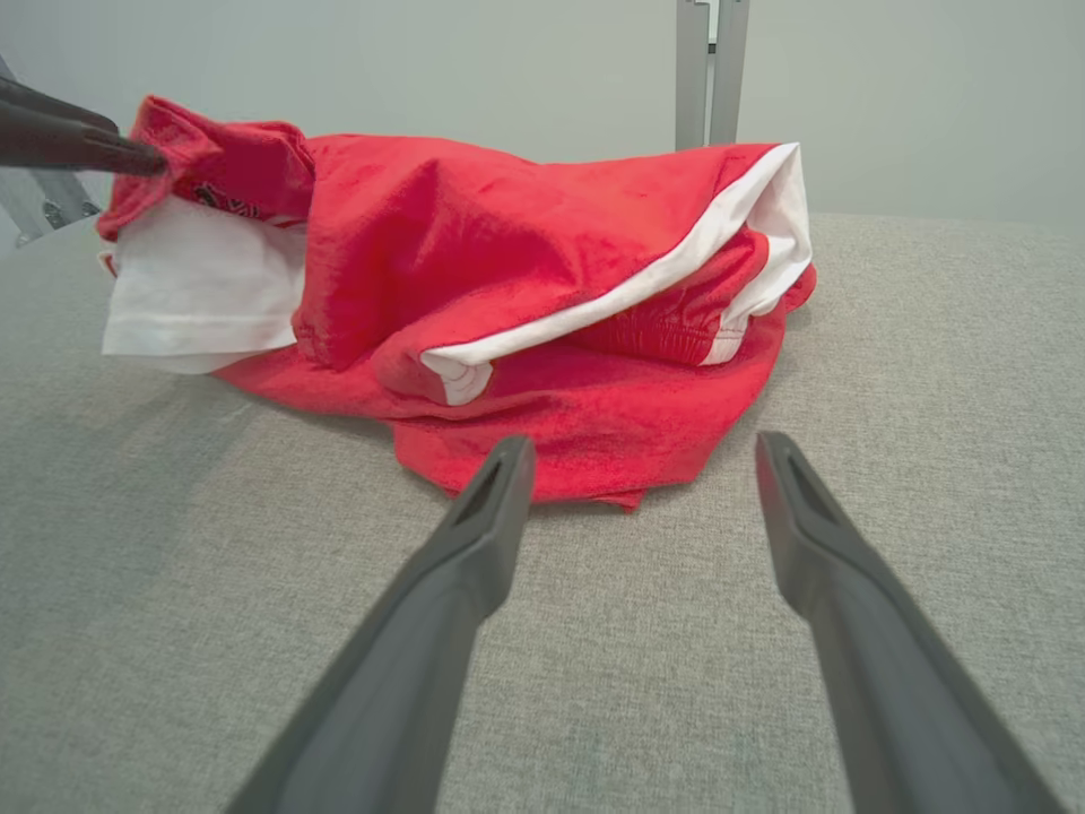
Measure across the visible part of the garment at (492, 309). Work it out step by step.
Real span ≈ 31.2 cm
Edges: (117, 282), (784, 331)
Span in the image = √((784 - 117)² + (331 - 282)²) = 669 px
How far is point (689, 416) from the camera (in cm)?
22.2
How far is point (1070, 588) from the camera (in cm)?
20.0
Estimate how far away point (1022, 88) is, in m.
0.604
